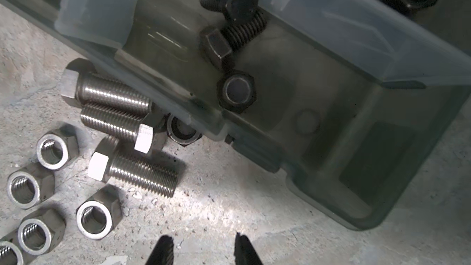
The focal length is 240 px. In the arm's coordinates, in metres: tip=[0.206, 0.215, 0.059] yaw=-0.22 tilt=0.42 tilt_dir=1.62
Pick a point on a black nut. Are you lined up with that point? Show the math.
Black nut: at (235, 86)
Going straight down, the gripper lands at: (208, 193)
Error right in the image ≈ 0.015 m
Error up in the image ≈ 0.061 m
Image right, in the arm's axes = (cos(yaw), sin(yaw)) = (cos(-0.22), sin(-0.22)) = (0.976, -0.218)
Image up, in the arm's axes = (-sin(yaw), cos(yaw)) = (0.218, 0.976)
Move = error right * image right + error up * image up = 0.015 * (0.976, -0.218) + 0.061 * (0.218, 0.976) = (0.028, 0.056) m
New position = tip + move = (0.206, 0.215) + (0.028, 0.056) = (0.234, 0.271) m
Length of the move = sqrt(0.028^2 + 0.056^2) = 0.063 m
Lined up (within 0.02 m)? 0.063 >= 0.02, so no
